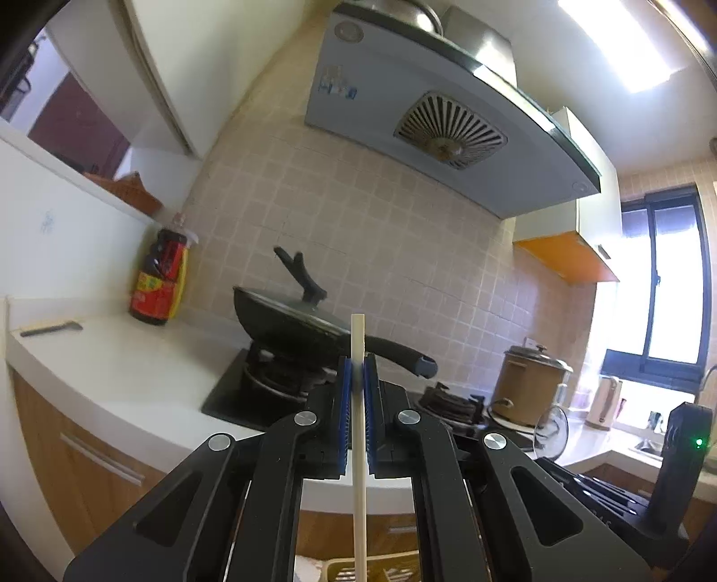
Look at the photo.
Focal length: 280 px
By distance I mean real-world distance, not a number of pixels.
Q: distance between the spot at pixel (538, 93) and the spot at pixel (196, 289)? roughly 173.1 centimeters
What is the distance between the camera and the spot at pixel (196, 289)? roughly 74.2 centimeters
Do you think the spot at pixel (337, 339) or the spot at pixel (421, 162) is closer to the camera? the spot at pixel (337, 339)
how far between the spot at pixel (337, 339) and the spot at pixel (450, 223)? roughly 74.5 centimeters
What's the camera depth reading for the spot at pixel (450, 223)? roughly 96.9 centimeters
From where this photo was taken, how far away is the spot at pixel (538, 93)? roughly 87.1 centimeters
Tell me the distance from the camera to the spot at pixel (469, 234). roughly 99.4 centimeters
